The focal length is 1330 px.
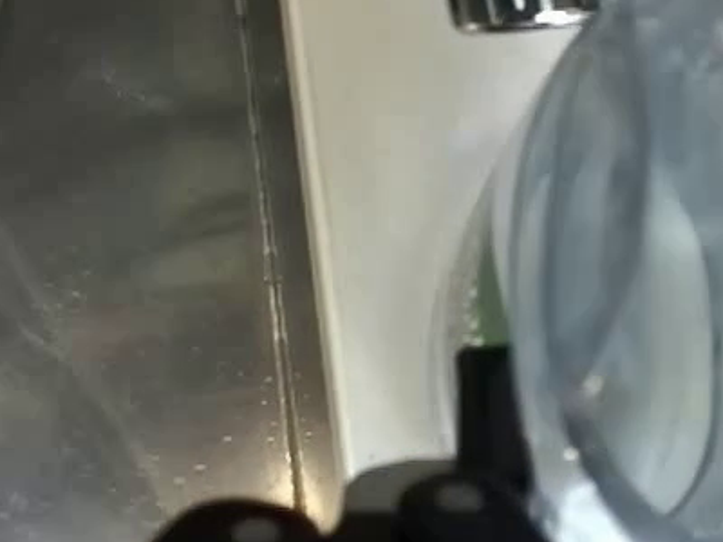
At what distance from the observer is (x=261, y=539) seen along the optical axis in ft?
0.381

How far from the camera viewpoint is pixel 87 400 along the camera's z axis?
447 mm

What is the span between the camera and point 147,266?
1.484 feet

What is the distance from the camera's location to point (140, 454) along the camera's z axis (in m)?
0.447

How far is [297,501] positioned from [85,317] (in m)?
0.094

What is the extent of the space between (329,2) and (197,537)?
190mm

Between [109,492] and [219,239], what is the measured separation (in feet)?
0.301

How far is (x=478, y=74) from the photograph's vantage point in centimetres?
29.3

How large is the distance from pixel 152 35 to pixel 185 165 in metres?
0.046

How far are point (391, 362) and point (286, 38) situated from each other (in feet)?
0.249

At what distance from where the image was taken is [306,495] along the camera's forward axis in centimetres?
44.6

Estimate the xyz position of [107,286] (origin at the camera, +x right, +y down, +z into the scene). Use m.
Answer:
(-0.084, 0.005, 0.451)

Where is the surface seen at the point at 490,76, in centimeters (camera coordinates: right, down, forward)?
(2.9, -4.3, 29.3)

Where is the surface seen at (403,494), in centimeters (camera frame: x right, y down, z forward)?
(0.4, 2.1, 12.5)

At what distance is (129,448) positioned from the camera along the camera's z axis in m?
0.446

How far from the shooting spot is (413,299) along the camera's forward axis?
28.7cm

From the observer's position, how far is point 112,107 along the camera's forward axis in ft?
1.494
